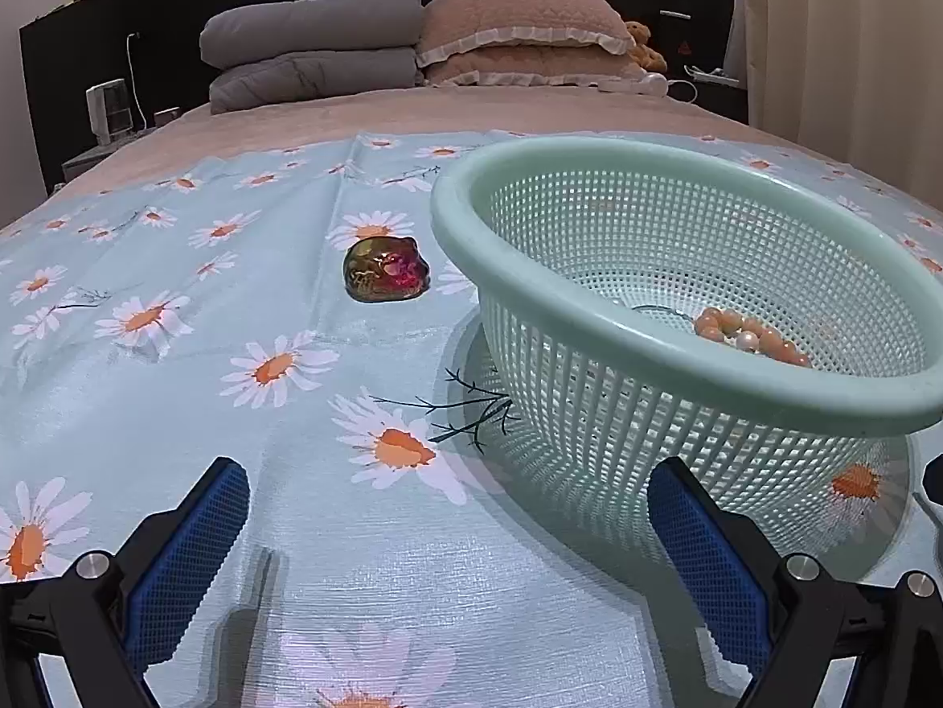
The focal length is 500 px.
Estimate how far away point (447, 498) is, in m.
0.15
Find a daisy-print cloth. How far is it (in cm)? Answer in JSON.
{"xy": [431, 607], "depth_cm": 11.6}
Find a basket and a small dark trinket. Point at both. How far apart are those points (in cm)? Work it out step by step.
Basket: at (592, 247), depth ≈ 24.9 cm
Small dark trinket: at (382, 269), depth ≈ 25.2 cm
Offset across the image ≈ 10.9 cm
Depth offset = 25.2 − 24.9 = 0.3 cm
Straight-line distance = √(offset across the image² + depth offset²) = √(10.9² + 0.3²) = 10.9 cm
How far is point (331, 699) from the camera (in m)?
0.09
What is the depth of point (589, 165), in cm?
23.5
